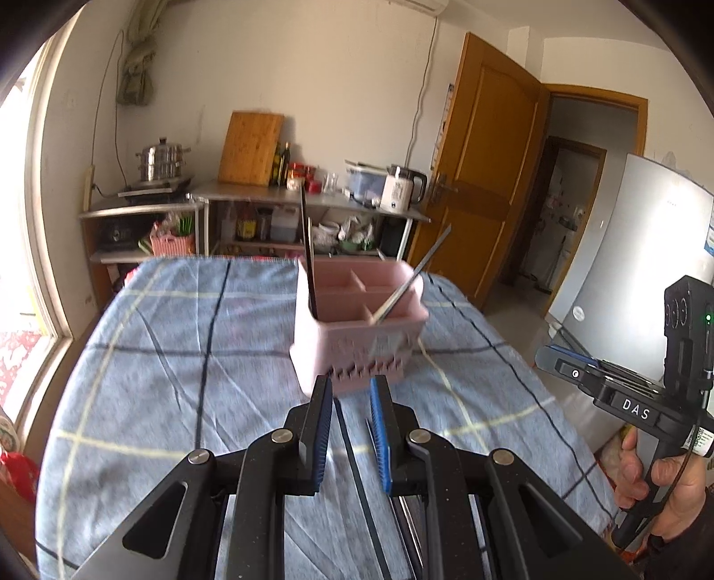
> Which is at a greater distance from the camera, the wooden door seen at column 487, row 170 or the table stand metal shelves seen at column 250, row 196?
the wooden door
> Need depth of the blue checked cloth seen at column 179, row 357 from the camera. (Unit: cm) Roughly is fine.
31 cm
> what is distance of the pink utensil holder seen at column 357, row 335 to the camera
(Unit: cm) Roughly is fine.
29 cm
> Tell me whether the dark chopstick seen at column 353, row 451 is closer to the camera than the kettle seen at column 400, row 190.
yes
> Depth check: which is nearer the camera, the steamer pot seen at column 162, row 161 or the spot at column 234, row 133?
the steamer pot seen at column 162, row 161
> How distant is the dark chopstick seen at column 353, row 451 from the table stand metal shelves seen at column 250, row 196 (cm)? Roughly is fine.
116 cm
